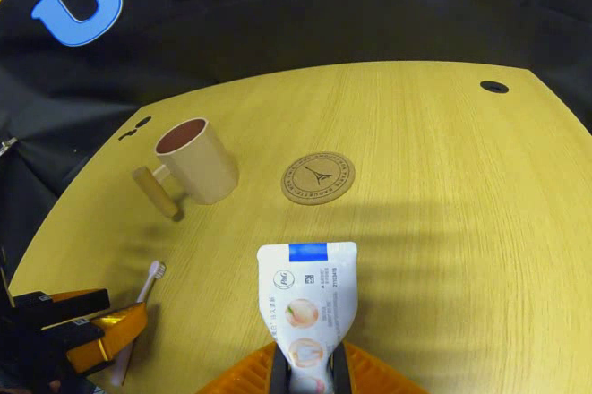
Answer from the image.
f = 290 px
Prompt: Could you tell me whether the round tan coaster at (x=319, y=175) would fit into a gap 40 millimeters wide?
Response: no

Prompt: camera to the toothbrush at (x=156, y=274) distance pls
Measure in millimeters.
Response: The camera is 311 millimeters from the toothbrush at (x=156, y=274).

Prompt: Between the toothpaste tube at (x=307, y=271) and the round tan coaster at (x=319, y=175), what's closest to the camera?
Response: The toothpaste tube is the nearer one.

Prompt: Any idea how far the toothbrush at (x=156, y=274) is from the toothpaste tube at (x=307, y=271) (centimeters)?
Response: That's roughly 26.0 centimeters.

